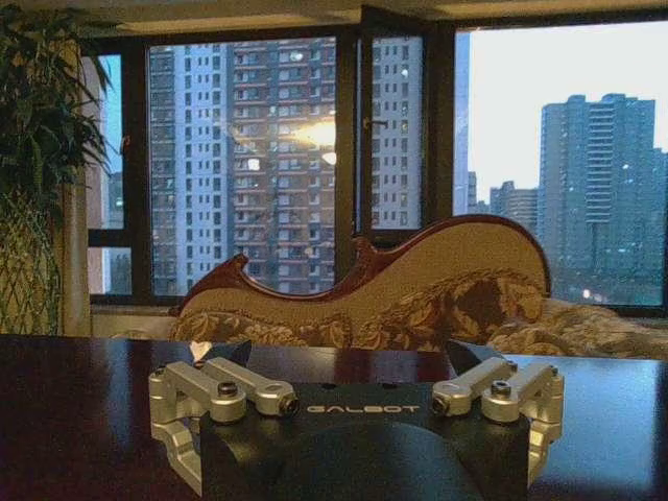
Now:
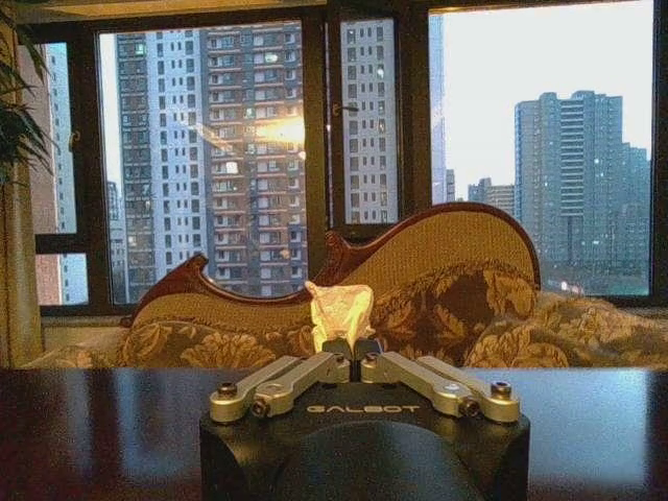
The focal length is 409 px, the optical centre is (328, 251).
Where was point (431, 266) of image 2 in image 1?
[450, 272]
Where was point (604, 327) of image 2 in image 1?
[602, 332]
